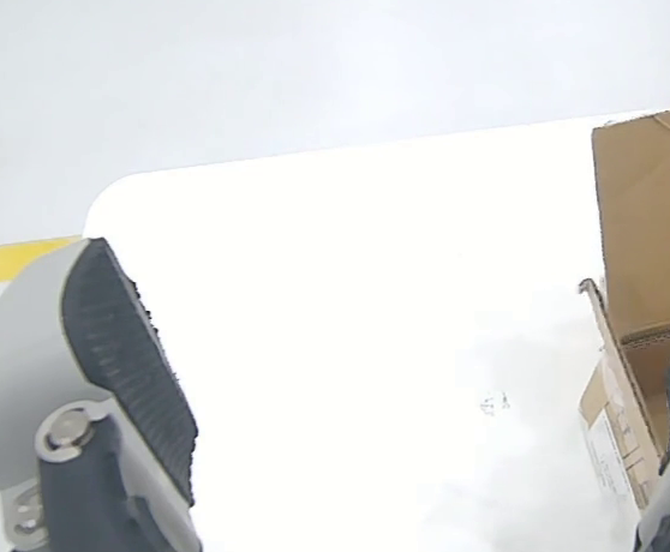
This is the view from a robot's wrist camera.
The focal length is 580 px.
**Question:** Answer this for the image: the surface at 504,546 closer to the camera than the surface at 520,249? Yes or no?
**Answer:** Yes

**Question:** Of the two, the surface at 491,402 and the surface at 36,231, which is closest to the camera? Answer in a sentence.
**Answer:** Measured from the camera, the closer of the surface at 491,402 and the surface at 36,231 is the surface at 491,402.

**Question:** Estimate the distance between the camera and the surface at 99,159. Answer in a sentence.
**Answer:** In this image, the depth of the surface at 99,159 is roughly 153 cm.

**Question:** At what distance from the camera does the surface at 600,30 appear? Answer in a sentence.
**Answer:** The distance between the camera and the surface at 600,30 comes out to 137 cm.

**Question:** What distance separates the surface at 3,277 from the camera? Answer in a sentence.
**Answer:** In camera coordinates, the surface at 3,277 has a depth of 143 cm.

